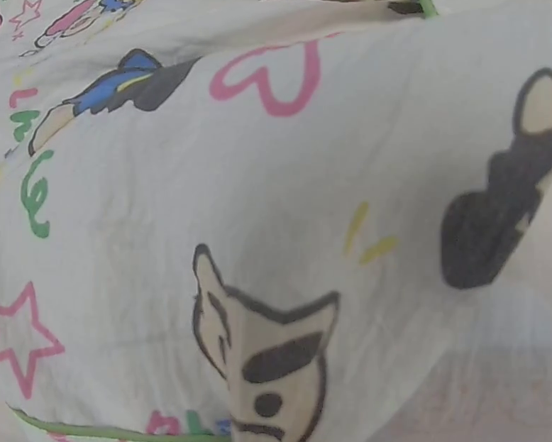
| the spot at (160, 42) camera distance | 9cm |
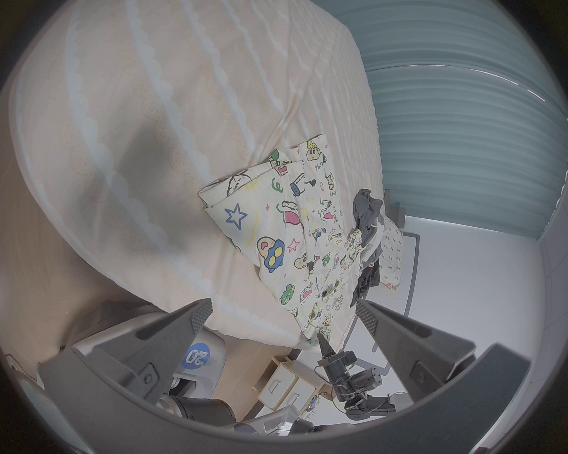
| the spot at (347, 233) camera distance | 55cm |
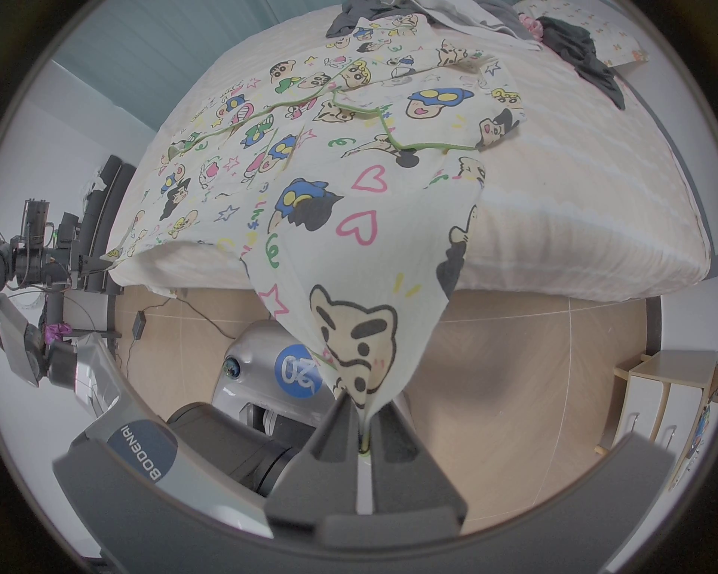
| the spot at (209, 168) camera distance | 19cm |
